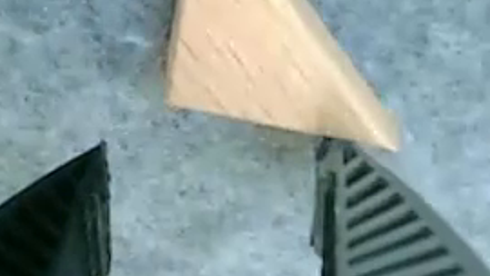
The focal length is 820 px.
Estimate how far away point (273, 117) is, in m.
0.121
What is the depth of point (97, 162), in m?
0.123
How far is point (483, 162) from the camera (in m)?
0.130
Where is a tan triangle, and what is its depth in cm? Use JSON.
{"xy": [254, 55], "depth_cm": 11.6}
